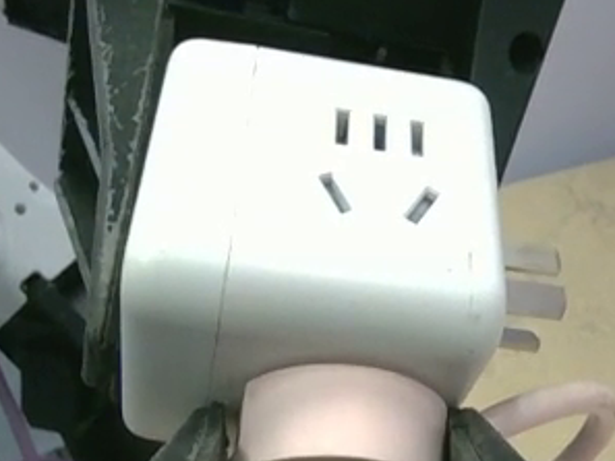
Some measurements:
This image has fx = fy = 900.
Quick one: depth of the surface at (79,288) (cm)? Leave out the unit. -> 45.9
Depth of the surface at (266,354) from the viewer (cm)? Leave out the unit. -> 13.2
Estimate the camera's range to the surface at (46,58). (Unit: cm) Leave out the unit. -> 72.3
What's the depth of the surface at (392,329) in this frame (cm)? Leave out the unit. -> 12.9
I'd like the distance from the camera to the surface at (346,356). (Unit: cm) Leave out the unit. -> 13.1
